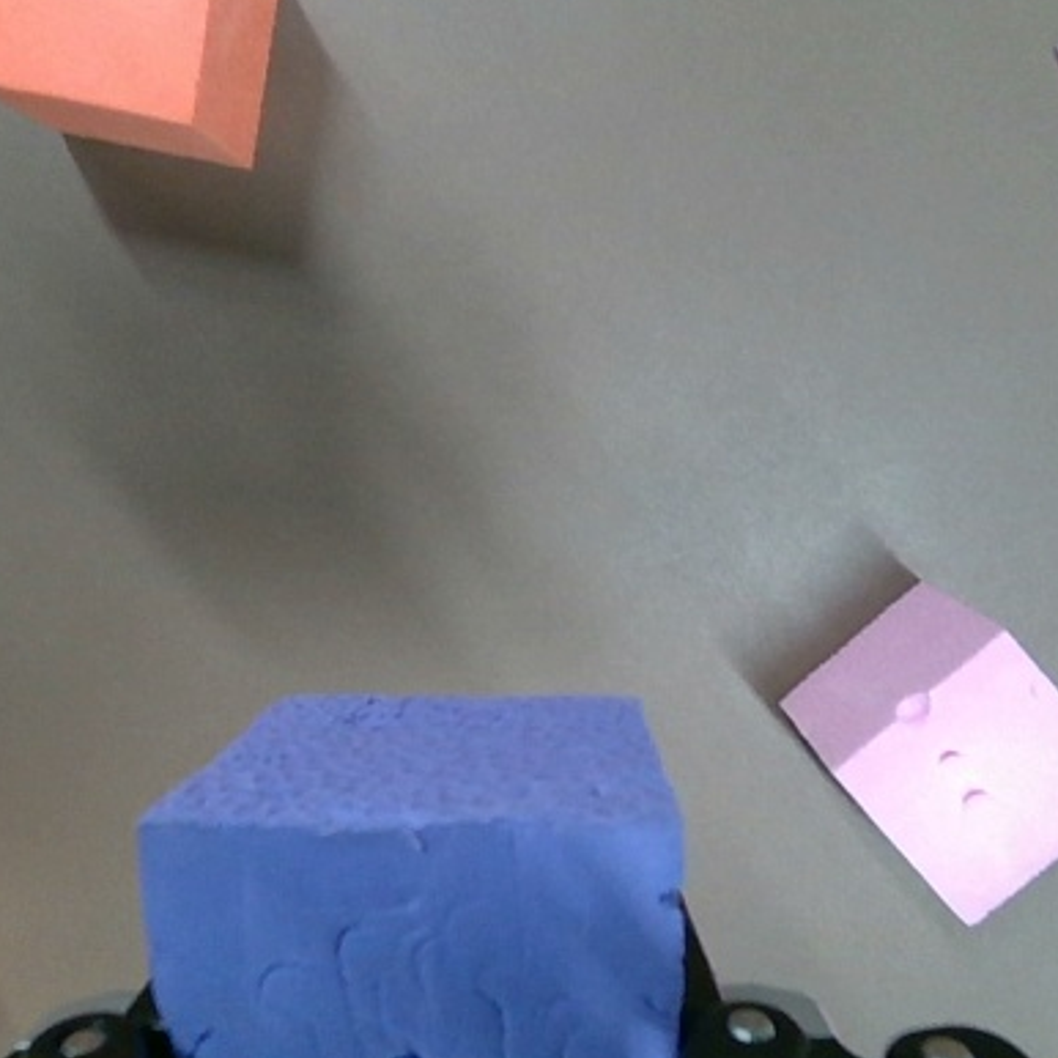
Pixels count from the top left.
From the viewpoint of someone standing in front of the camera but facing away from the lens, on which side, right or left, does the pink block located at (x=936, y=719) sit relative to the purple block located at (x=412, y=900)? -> right
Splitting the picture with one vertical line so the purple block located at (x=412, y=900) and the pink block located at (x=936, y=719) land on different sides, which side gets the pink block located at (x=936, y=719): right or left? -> right
